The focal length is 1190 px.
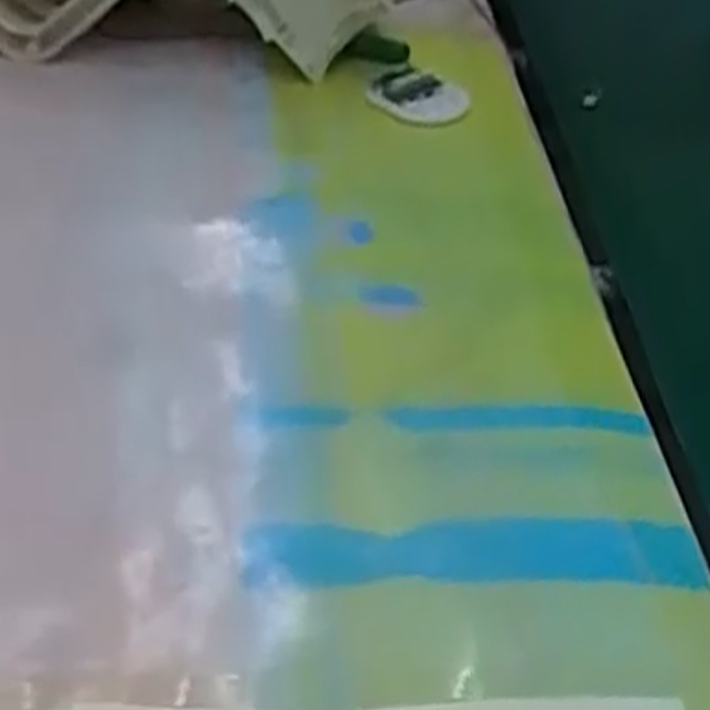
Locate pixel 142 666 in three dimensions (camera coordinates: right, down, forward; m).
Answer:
(-0.067, 0.099, 0.368)

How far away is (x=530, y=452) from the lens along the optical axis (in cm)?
46.5

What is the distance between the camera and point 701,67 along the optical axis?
3.239 ft

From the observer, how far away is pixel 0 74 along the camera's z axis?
2.433 feet

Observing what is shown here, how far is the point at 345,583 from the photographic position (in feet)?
1.323

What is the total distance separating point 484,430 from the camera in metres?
0.476

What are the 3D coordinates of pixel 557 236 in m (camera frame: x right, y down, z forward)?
(0.093, -0.052, 0.562)

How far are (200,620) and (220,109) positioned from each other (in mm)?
366

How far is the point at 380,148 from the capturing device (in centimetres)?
65.7

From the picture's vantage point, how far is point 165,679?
36.4cm

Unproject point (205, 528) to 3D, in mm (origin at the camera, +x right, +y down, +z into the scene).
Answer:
(-54, 63, 426)

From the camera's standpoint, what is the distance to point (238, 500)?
16.98 inches

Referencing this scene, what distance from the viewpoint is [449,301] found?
55.5 centimetres
